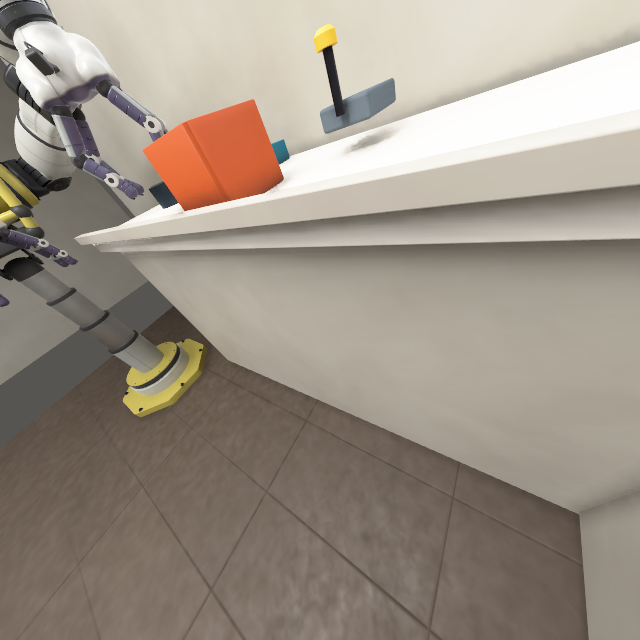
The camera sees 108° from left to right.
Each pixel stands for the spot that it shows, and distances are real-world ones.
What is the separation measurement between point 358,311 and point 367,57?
1.984 ft

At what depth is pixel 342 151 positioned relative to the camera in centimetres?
50.4

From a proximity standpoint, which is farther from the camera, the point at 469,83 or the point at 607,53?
the point at 469,83

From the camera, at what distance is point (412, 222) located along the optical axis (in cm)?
23.0

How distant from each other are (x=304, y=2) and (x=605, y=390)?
3.115ft

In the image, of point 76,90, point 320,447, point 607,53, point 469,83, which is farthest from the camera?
point 320,447

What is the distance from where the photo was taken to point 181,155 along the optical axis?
1.198 feet

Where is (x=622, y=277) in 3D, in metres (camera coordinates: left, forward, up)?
(-0.289, 0.219, 0.041)

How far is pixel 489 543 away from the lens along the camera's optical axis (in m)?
0.64

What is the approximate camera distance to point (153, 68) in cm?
82.3

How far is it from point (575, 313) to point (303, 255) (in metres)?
0.38

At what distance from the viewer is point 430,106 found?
0.54 metres

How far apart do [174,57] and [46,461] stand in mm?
2226

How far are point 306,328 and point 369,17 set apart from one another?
70.0 cm

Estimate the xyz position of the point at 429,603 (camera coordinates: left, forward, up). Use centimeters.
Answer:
(-28.7, 60.2, -74.4)

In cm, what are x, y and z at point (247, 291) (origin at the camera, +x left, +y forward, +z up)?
(20.2, 63.7, 7.9)

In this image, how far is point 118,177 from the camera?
518 millimetres

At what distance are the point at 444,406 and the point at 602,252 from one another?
0.43 metres

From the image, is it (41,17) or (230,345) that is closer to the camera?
(41,17)

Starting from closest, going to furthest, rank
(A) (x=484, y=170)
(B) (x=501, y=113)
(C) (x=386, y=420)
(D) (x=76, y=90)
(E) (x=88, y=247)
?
(A) (x=484, y=170)
(B) (x=501, y=113)
(D) (x=76, y=90)
(C) (x=386, y=420)
(E) (x=88, y=247)

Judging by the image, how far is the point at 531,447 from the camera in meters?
0.49

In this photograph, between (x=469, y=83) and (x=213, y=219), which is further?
(x=469, y=83)

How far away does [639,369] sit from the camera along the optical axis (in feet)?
0.89
